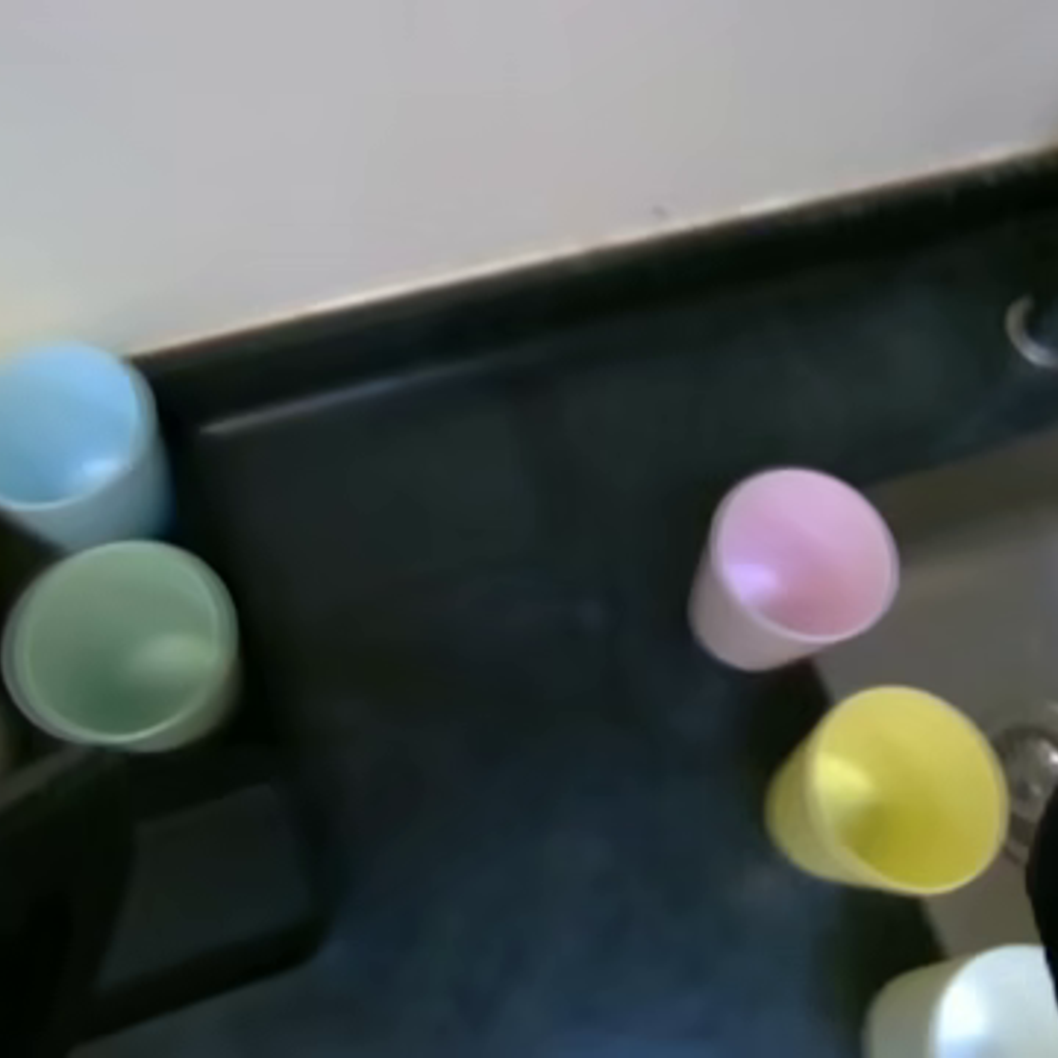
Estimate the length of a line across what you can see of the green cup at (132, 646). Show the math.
Physical size ≈ 8.2 cm
Edges: (1, 646), (239, 646)
Size in pixels = 239 − 1 = 238 px
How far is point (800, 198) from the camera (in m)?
0.516
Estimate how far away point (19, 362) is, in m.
0.384
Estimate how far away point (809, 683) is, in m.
0.451
